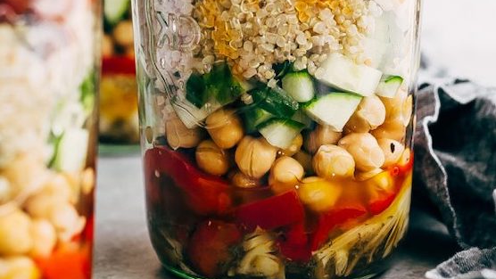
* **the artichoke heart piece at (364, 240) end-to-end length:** 3.9 centimetres
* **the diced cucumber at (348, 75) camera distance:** 51.2 centimetres
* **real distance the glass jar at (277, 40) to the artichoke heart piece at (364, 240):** 7.9 centimetres
